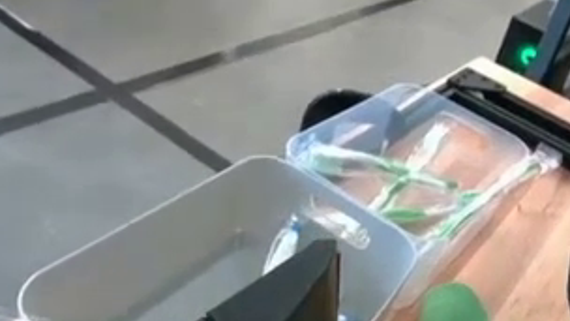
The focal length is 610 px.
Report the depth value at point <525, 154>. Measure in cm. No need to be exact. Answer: 55 centimeters.
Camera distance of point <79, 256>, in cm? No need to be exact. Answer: 34 centimeters.
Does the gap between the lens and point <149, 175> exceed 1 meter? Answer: Yes.
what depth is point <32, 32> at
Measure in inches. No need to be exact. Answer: 97 inches.
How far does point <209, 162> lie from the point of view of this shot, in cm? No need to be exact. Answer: 198 centimeters.
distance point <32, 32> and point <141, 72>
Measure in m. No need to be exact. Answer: 0.44 meters.
